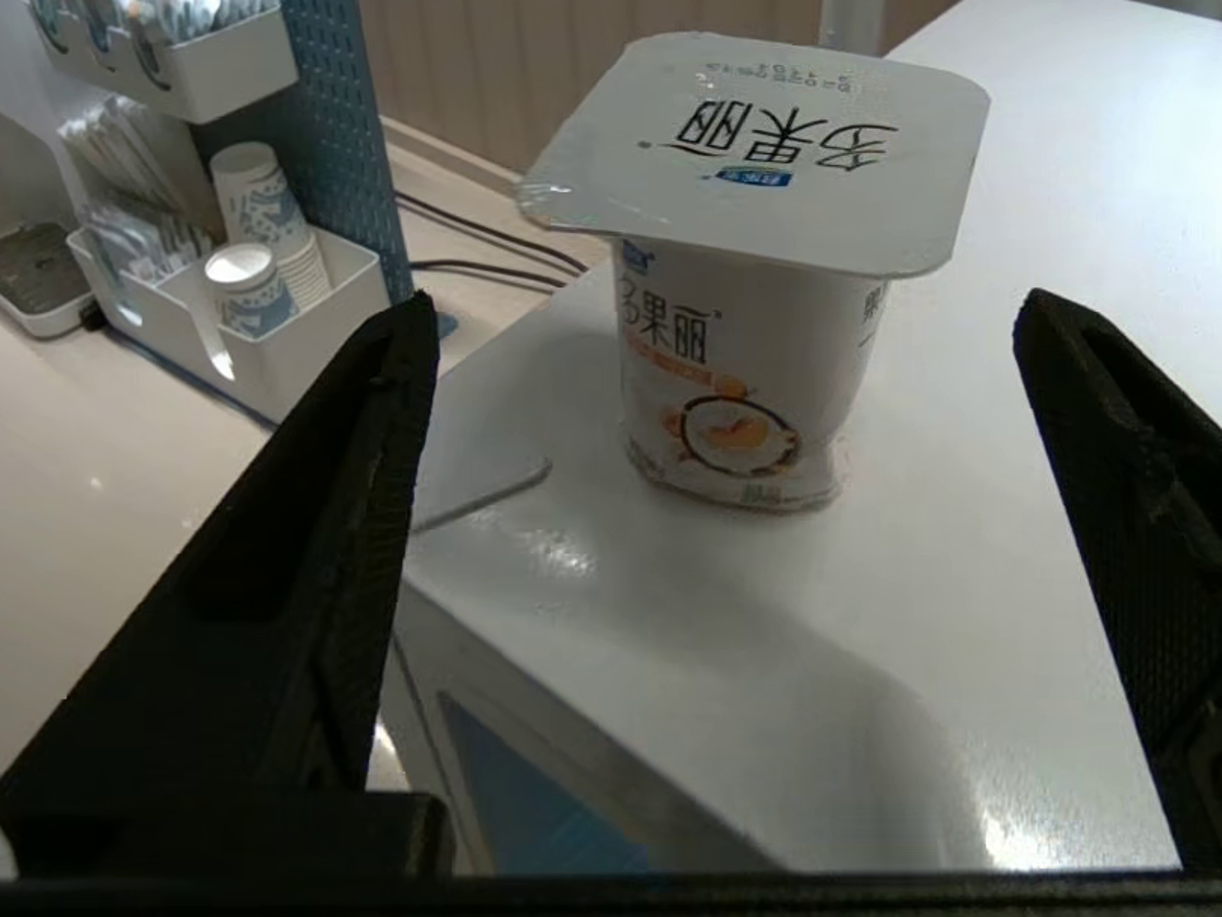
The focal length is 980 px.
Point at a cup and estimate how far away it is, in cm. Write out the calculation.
Location: (241, 268)
Edge pixels: (226, 245), (269, 331)
Apparent size = sqrt((269 - 226)**2 + (331 - 245)**2) = 96 px
Actual size ~ 8.3 cm
Distance = focal length * actual size / apparent size = 980 * 8.3 / 96 = 84.7 cm
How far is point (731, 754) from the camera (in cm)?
14.0
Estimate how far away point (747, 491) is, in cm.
17.0
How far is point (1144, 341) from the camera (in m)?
0.20
